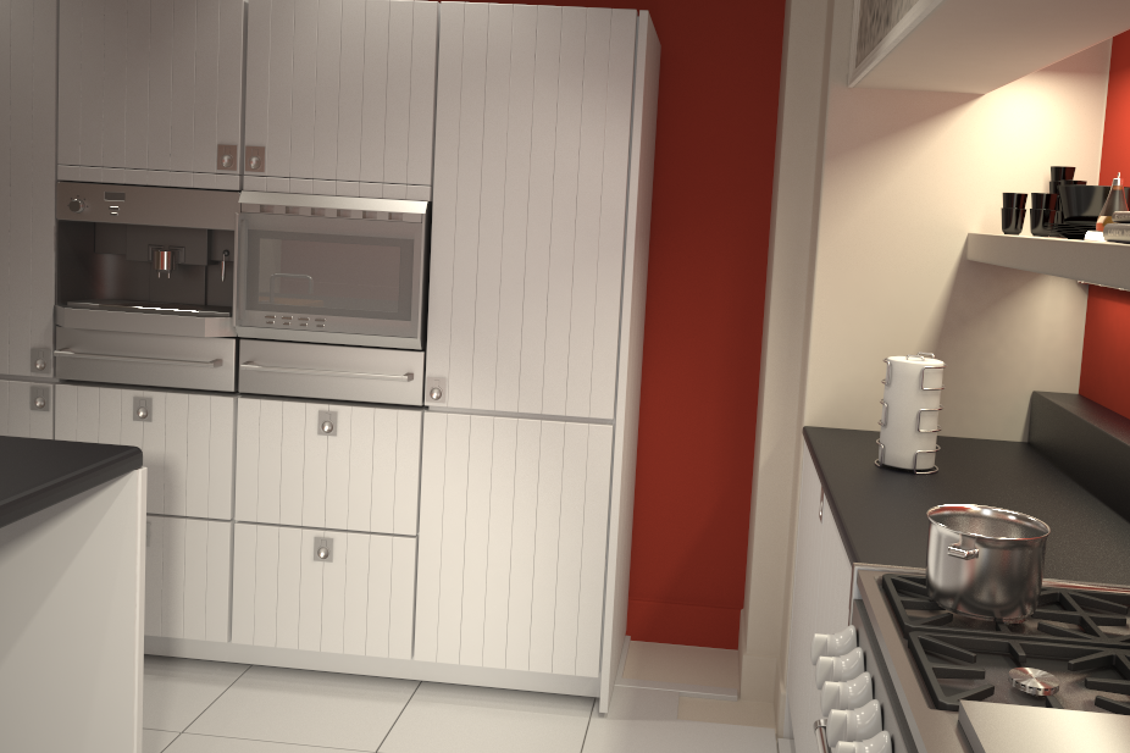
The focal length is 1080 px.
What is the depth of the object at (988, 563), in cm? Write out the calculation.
Opposite edges: (926, 563), (1044, 563)
Actual span: about 20.2 cm
Apparent span = 1044 - 926 = 118 px
Distance = focal length * actual span / apparent span = 1080 * 20.2 / 118 = 184.9 cm
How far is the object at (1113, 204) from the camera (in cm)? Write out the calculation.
Opposite edges: (1120, 177), (1097, 231)
Actual span: about 13.6 cm
Apparent span = sqrt((1120 - 1097)^2 + (231 - 177)^2) = 59 px
Distance = focal length * actual span / apparent span = 1080 * 13.6 / 59 = 248.9 cm
